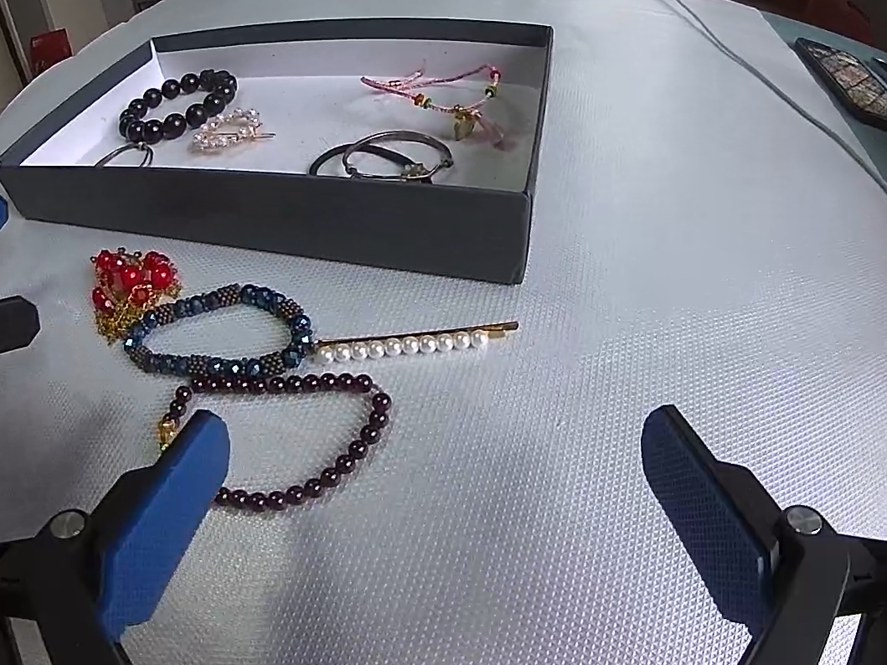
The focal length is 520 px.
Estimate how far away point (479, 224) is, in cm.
16.8
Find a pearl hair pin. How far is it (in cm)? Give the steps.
Position in the image: (461, 338)
Endpoints: (313, 353), (508, 333)
Apparent span = sqrt((508 - 313)^2 + (353 - 333)^2) = 196 px
Physical span: about 6.5 cm
Distance from the camera = focal length * physical span / apparent span = 520 * 6.5 / 196 = 17.2 cm
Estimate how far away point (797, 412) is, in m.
0.14
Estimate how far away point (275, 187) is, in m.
0.18
